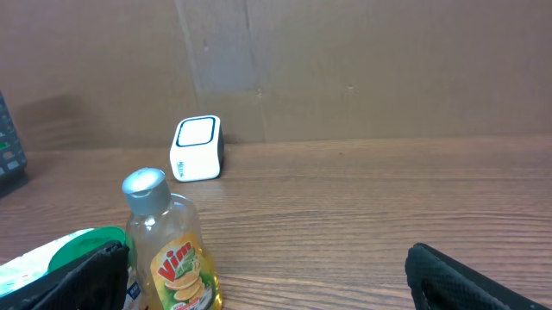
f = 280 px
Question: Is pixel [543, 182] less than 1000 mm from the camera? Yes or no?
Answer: yes

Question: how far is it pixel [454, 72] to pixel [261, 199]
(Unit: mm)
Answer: 425

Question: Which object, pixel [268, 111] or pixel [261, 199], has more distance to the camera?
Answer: pixel [268, 111]

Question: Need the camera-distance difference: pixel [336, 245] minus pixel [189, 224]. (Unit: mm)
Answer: 109

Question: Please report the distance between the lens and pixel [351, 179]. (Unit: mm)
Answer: 471

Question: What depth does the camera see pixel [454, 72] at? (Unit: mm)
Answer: 515

